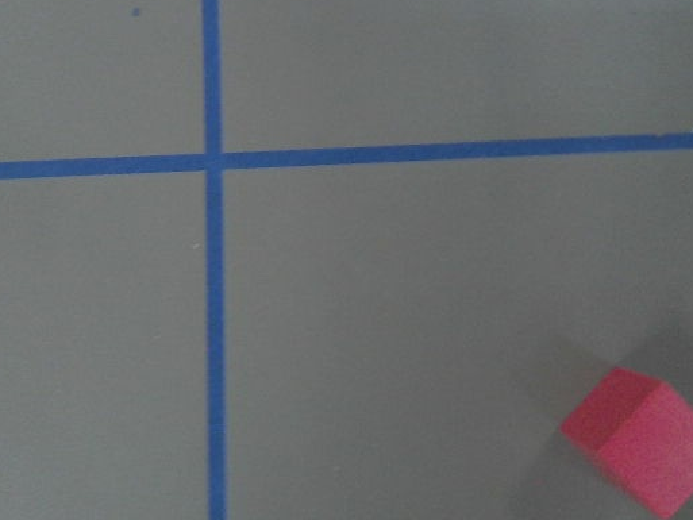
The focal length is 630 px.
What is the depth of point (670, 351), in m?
0.378
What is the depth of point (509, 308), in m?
0.375
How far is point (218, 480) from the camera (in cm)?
36.2
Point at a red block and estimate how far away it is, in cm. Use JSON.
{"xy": [634, 426], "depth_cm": 33.3}
